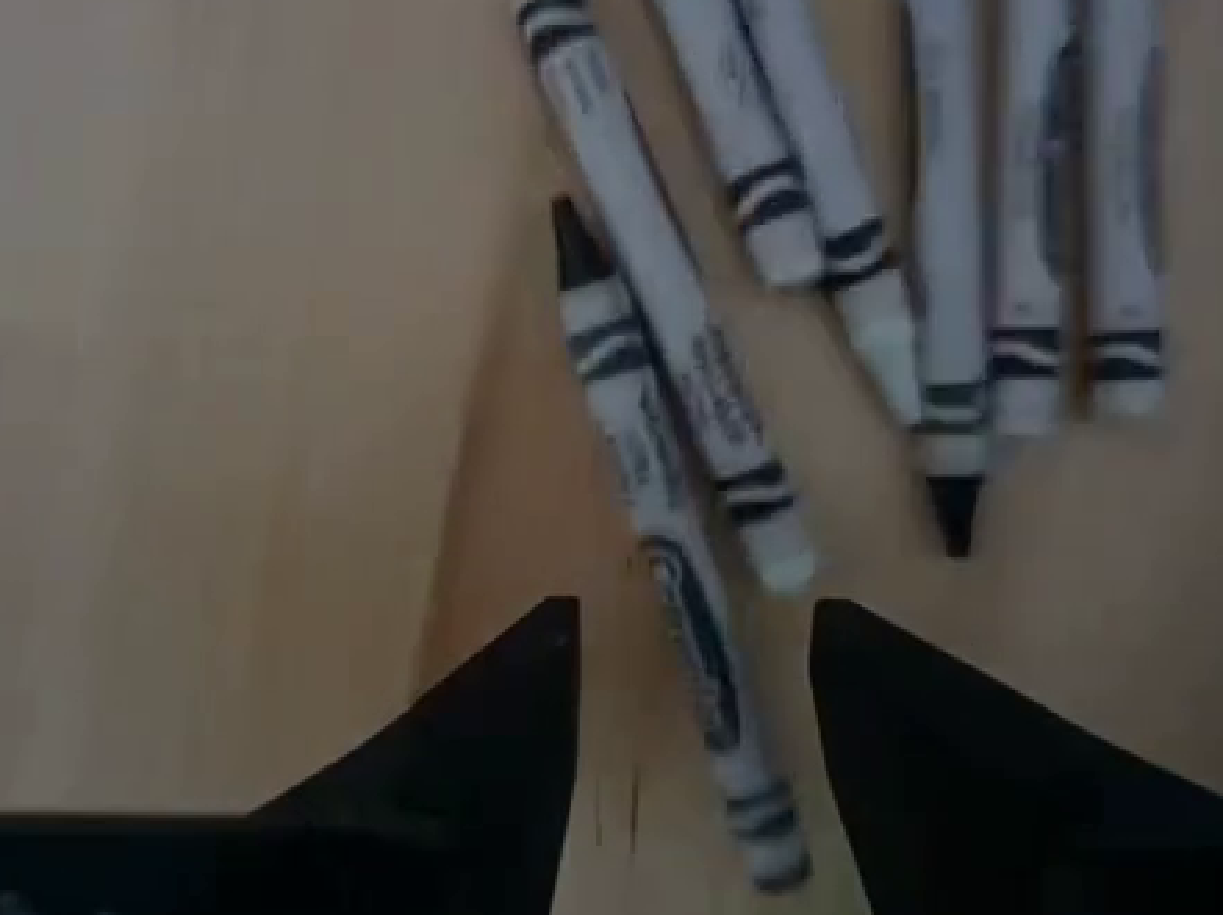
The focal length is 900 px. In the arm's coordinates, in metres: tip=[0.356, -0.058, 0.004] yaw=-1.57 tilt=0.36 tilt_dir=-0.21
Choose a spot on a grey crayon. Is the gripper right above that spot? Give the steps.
Grey crayon: pixel (672, 547)
Going straight down, the gripper lands at: (700, 639)
Offset right in the picture ≈ -0.004 m
Offset up in the picture ≈ 0.011 m
Picture right, in the arm's axes = (cos(yaw), sin(yaw)) = (cos(-1.57), sin(-1.57)) = (0.001, -1.000)
Picture up, in the arm's axes = (-sin(yaw), cos(yaw)) = (1.000, 0.001)
Move = offset right × picture right + offset up × picture up = -0.004 × (0.001, -1.000) + 0.011 × (1.000, 0.001) = (0.011, 0.004) m
Target = tip + move = (0.356, -0.058) + (0.011, 0.004) = (0.367, -0.054) m
Length of the move = √(0.011² + 0.004²) = 0.012 m
Lined up (within 0.02 m)? 0.012 < 0.02, so yes
